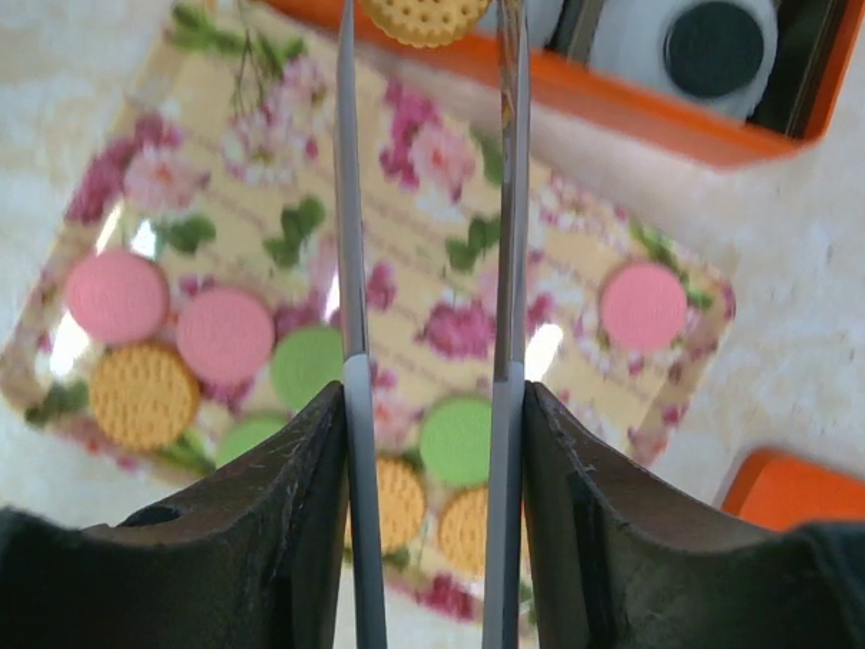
Cutting the photo along a vertical line between the green cookie at <454, 434> and the orange cookie at <142, 383>, which half, right or left, would the orange cookie at <142, 383> end up in? left
If you had to point to where the orange cookie at <142, 383> is, would you point right or left of centre? left
